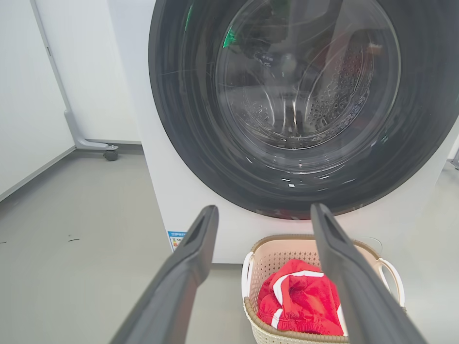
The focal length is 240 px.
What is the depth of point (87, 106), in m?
0.95
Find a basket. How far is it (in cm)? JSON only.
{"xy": [276, 248], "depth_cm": 53.3}
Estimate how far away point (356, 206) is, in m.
0.43
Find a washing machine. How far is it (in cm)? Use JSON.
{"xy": [297, 93], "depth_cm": 42.1}
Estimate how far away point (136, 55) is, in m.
0.35
